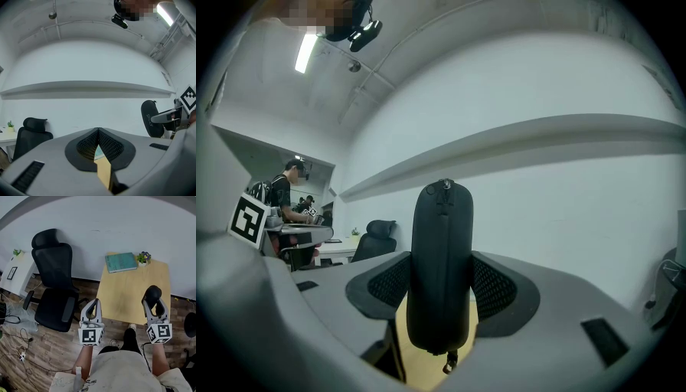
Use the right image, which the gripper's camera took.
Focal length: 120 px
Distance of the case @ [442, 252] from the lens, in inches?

3.7 inches

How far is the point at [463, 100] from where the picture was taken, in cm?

59.8 centimetres

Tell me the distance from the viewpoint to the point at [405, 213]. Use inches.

35.9 inches

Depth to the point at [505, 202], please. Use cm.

54.1 centimetres

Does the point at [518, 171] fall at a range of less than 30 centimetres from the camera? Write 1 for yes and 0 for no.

0

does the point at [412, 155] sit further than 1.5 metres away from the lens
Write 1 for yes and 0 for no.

0

